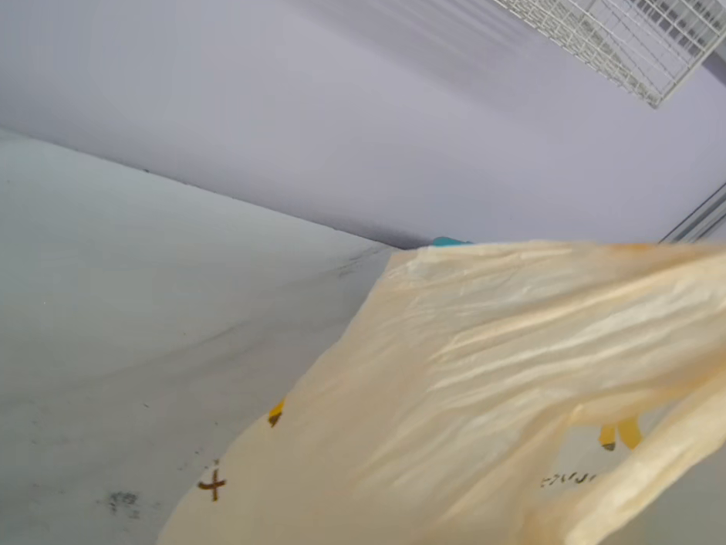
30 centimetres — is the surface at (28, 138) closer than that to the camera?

No.

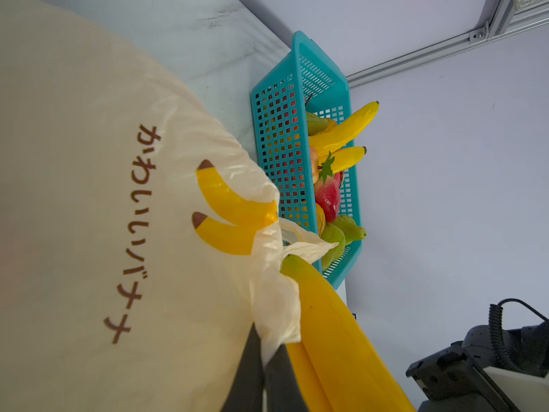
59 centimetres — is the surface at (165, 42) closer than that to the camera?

Yes.

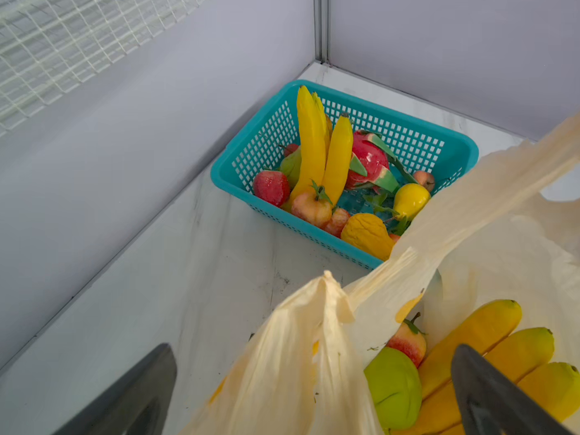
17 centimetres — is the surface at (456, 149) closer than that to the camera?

No.

